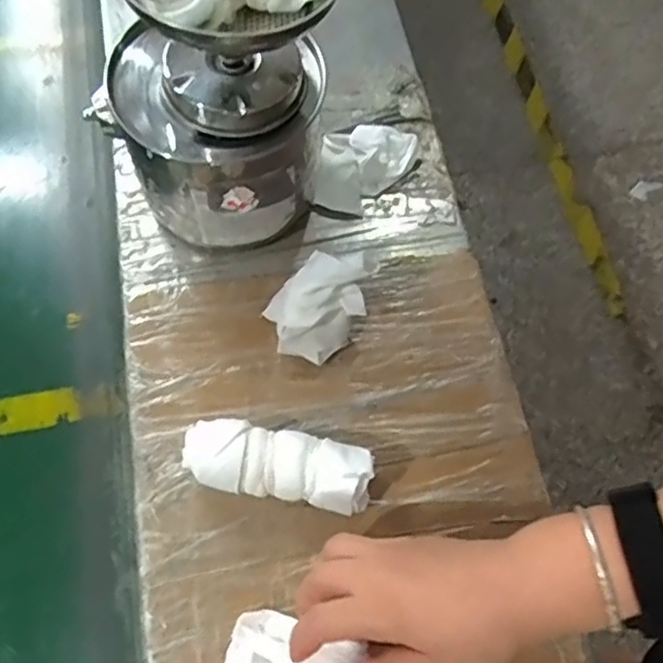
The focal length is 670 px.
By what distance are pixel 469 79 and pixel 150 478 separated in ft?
4.58

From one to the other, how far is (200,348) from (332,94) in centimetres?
26.3

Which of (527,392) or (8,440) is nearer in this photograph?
(8,440)

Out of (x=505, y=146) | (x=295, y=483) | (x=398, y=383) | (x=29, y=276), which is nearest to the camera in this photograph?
(x=295, y=483)

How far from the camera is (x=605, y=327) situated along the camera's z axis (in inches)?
52.97

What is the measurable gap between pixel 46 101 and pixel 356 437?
1.374ft

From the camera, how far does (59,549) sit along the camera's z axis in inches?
17.79

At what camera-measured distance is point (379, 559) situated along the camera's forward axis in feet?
1.16

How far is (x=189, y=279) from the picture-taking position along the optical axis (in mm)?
504

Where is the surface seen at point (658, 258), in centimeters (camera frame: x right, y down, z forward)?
(71.4, -15.9, 146.1)

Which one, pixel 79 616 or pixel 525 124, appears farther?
pixel 525 124

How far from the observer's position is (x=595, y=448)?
1162 millimetres

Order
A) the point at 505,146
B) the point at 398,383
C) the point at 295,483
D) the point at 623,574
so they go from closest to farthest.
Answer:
the point at 623,574
the point at 295,483
the point at 398,383
the point at 505,146

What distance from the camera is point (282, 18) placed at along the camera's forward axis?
0.38 m

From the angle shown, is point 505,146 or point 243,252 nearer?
point 243,252

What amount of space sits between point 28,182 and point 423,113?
34.0 centimetres

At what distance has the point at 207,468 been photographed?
0.41 m

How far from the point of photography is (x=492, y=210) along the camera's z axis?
145.0cm

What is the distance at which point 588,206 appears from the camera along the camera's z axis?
4.876ft

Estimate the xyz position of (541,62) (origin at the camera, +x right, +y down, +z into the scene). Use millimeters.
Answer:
(555, -714, 1770)

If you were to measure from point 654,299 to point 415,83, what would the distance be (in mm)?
1047

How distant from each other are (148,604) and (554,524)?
247mm

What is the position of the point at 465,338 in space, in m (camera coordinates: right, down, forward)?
(0.098, 0.005, 0.491)
